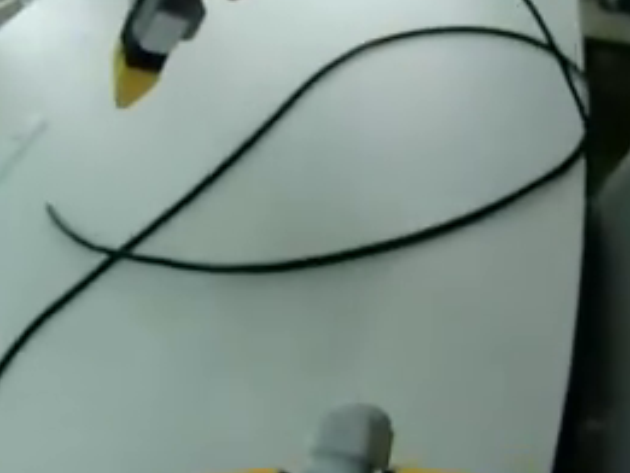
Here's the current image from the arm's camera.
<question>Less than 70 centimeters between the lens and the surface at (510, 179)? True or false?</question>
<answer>True.</answer>
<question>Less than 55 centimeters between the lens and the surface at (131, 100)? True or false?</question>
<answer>True.</answer>
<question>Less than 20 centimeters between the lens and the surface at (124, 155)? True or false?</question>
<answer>False.</answer>
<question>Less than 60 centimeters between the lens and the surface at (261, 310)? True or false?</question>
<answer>True.</answer>
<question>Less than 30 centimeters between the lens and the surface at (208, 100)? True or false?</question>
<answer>False.</answer>
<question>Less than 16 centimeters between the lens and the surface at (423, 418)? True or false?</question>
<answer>False.</answer>
